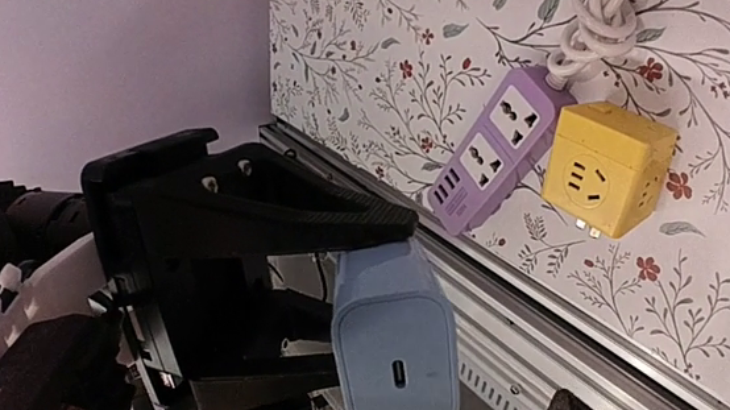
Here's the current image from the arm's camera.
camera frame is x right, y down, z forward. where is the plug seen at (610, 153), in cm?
(13.0, -2.0, 21.8)
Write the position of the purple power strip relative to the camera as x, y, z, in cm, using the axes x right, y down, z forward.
(10.2, -4.0, 30.8)
